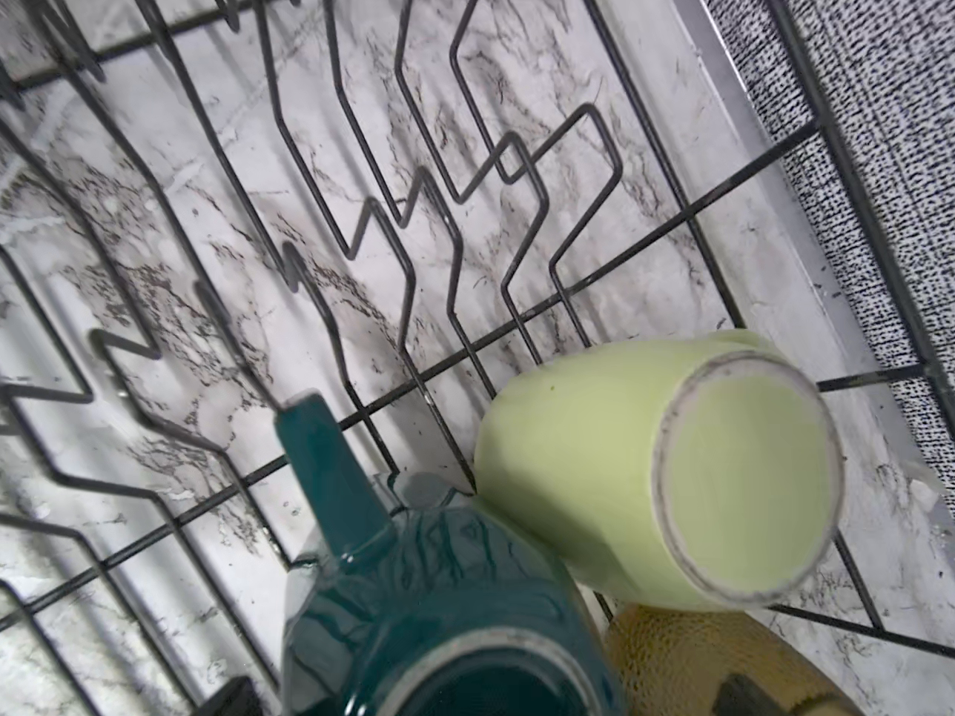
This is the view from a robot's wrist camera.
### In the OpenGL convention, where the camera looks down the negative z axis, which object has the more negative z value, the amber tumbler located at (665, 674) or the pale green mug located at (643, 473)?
The amber tumbler.

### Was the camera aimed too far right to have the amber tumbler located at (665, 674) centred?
No.

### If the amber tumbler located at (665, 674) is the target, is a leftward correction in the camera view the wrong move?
Yes.

